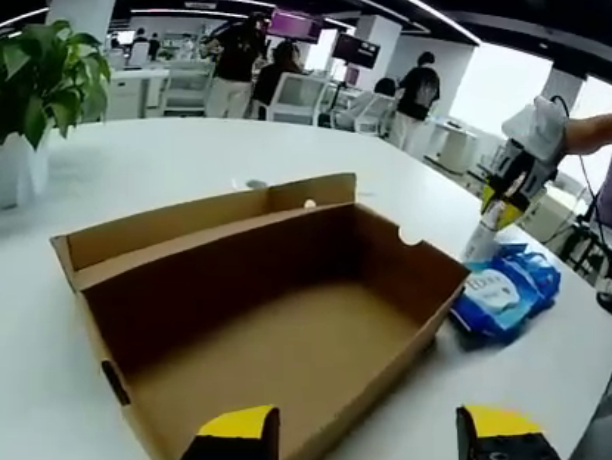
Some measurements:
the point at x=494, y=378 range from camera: 25.9 cm.
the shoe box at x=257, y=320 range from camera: 28.5 cm.
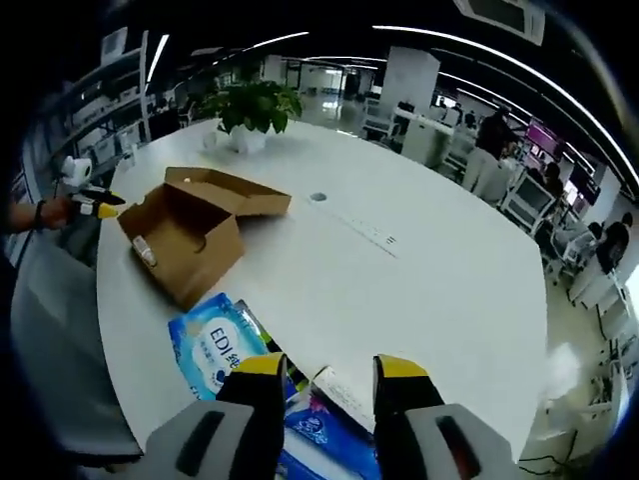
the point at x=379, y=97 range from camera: 387.6 cm.
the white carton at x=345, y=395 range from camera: 17.8 cm.
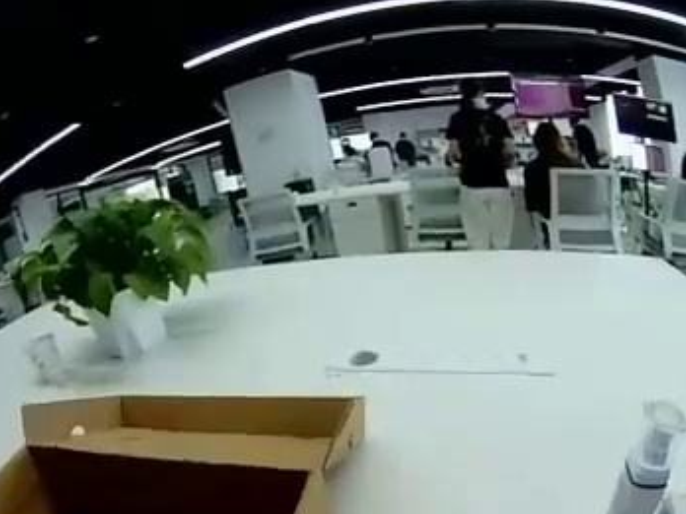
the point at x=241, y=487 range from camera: 23.8 cm.
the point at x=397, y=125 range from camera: 610.3 cm.
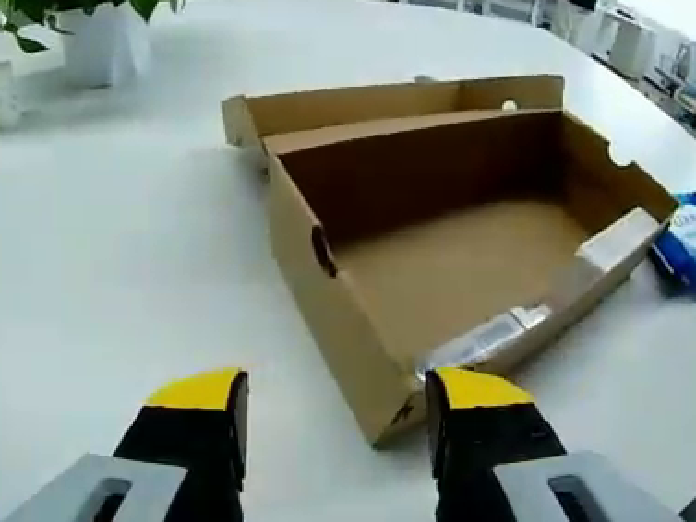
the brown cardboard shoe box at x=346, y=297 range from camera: 16.9 cm.
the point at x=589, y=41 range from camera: 304.1 cm.
